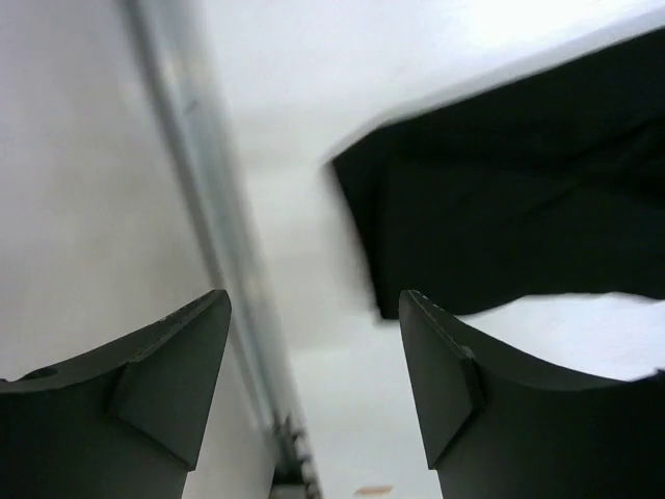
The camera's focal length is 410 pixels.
the point at (291,285) depth estimate:
271 mm.
range to the point at (618,450):
44 mm.
the point at (419,193) vs the point at (415,356) depth delta:
105 mm.
